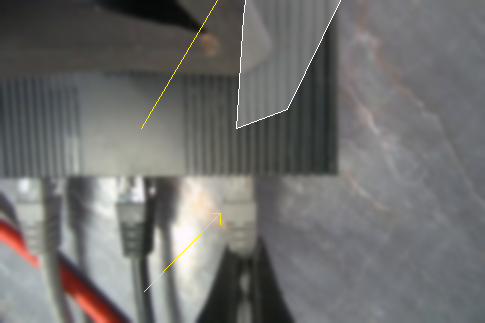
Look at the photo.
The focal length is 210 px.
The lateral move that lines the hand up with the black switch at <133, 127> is 3.7 centimeters to the left.
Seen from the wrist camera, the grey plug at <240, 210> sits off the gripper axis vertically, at 2.6 centimeters up.
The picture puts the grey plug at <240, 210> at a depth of 8.0 centimeters.
